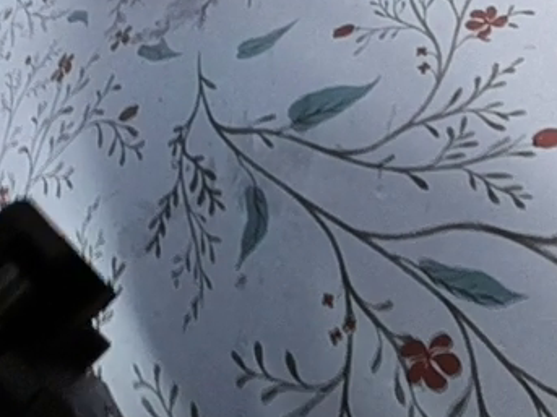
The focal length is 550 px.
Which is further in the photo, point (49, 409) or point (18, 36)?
point (18, 36)

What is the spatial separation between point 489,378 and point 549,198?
0.048 m

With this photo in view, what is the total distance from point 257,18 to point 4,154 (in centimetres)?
16.7

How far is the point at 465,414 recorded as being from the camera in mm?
120

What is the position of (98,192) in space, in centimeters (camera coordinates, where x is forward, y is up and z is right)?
(22.2, 0.7, -7.5)

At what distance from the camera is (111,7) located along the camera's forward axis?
280 millimetres

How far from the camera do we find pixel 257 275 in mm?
166

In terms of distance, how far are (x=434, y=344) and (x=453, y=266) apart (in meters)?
0.021

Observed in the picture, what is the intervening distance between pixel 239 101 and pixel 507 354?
4.97 inches

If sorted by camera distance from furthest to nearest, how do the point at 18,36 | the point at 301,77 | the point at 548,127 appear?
the point at 18,36 → the point at 301,77 → the point at 548,127

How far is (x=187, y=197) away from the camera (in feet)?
0.633

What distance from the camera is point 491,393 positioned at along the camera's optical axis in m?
0.119

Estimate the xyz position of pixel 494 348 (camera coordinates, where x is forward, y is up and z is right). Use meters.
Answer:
(0.122, -0.033, 0.051)

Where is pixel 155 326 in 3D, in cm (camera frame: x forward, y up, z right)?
(17.9, -3.9, -4.2)

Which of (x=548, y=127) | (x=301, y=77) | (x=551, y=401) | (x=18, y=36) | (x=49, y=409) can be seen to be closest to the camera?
(x=49, y=409)

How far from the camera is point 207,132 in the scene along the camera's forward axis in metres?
0.200

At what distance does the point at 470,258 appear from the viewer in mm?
133

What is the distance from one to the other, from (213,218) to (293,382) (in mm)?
63

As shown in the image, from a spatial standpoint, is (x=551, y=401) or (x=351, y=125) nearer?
(x=551, y=401)

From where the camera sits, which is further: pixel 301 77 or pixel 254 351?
pixel 301 77

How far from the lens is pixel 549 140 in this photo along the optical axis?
13.3cm

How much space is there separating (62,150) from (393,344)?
185 millimetres

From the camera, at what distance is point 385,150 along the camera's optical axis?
158 millimetres
